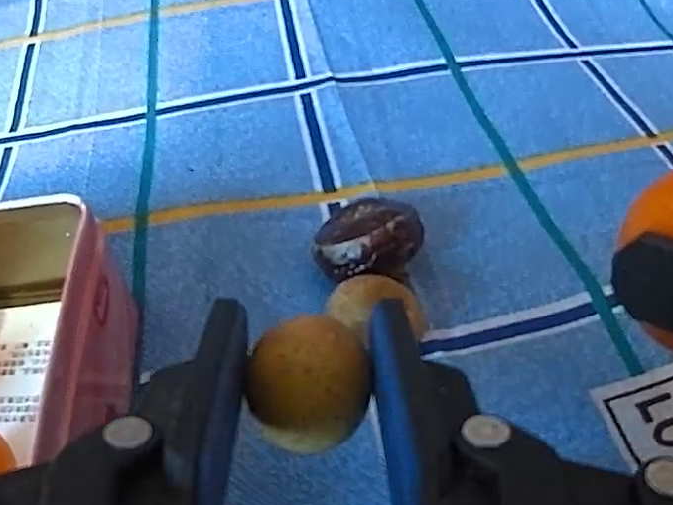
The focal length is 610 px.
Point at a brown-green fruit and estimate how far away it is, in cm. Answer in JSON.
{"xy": [311, 379], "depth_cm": 10.5}
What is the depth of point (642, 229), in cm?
11.5
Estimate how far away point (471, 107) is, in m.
0.28
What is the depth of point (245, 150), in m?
0.27
